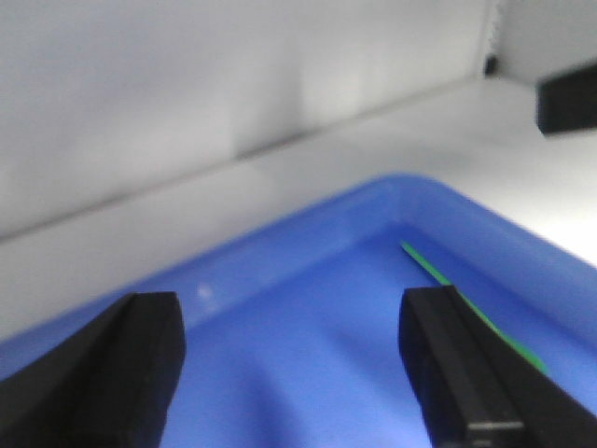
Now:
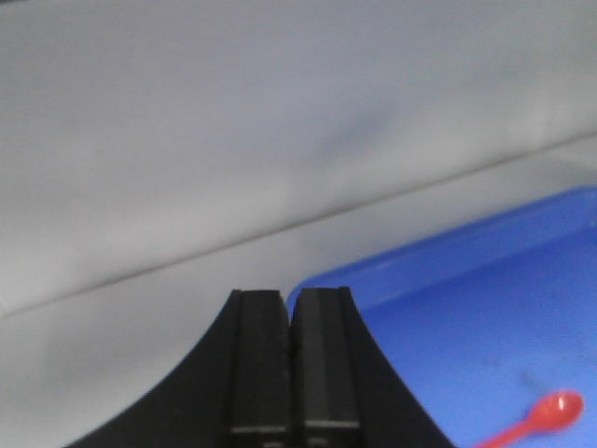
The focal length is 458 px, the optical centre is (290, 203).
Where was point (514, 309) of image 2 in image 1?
[280, 348]
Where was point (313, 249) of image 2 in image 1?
[34, 262]
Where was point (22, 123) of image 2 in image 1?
out of view
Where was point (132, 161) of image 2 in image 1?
out of view
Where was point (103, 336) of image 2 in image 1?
out of view
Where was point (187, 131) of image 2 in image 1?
out of view
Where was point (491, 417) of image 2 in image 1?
out of view
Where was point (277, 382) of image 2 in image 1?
on the gripper
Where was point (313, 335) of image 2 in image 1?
on the gripper
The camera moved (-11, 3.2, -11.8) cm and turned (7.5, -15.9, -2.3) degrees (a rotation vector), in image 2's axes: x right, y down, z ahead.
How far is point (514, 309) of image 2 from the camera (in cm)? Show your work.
Match in image 1: (280, 348)
Lens distortion: small
Without the rotation = (280, 348) rotated by (-7.5, 15.9, 2.3) degrees = (405, 426)
Disparity in y = 426 − 309 = 117 px
Pixels from centre = 426 − 203 = 223 px
Depth = (focal length × move down − pixels from centre × move ahead) / disparity = (458 × 3.2 − 223 × (-11.8)) / 117 = (1465.6 − (-2631.4)) / 117 = 4097 / 117 = 35.0 cm
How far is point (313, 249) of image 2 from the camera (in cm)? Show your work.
Match in image 1: (34, 262)
Lens distortion: small
Without the rotation = (34, 262) rotated by (-7.5, 15.9, 2.3) degrees = (175, 308)
Disparity in x = 175 − 313 = -138 px
Pixels from centre = 175 − 290 = -115 px
Depth = (focal length × move right − pixels from centre × move ahead) / disparity = (458 × (-11) − (-115) × (-11.8)) / (-138) = (-5038 − 1357) / (-138) = -6395 / (-138) = 46.3 cm
